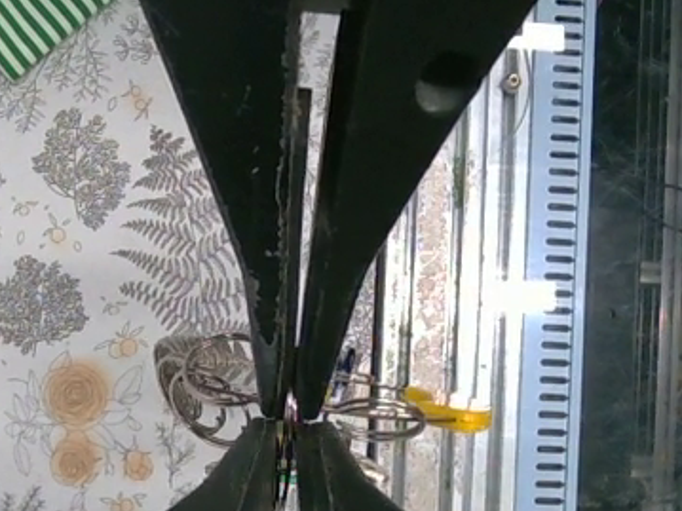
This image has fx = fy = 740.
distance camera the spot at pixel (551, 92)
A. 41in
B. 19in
B
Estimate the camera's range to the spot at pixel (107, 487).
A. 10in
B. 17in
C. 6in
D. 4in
B
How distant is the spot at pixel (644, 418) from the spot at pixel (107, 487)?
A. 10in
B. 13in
B
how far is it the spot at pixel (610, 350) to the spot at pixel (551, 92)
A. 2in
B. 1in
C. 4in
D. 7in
D
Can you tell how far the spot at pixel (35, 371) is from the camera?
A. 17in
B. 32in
A
